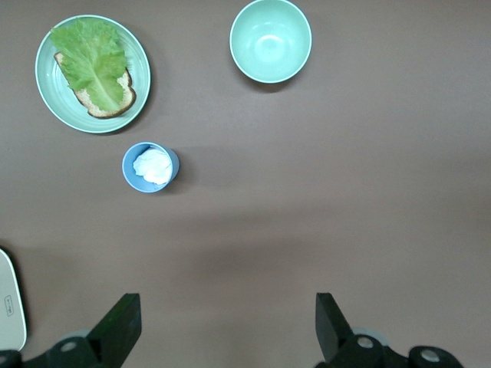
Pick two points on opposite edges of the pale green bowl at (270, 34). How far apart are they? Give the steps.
Physical size ~ 13.4 cm
Edges: (229, 41), (311, 41)
Apparent size = 311 - 229 = 82 px
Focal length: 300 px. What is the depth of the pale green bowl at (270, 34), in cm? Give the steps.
Distance = focal length * physical size / apparent size = 300 * 13.4 / 82 = 49.0 cm
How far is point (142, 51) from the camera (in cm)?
50.8
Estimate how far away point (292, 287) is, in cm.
59.8
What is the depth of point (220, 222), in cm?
57.7
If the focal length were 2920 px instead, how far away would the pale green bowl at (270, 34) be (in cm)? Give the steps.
Distance = focal length * physical size / apparent size = 2920 * 13.4 / 82 = 477.2 cm
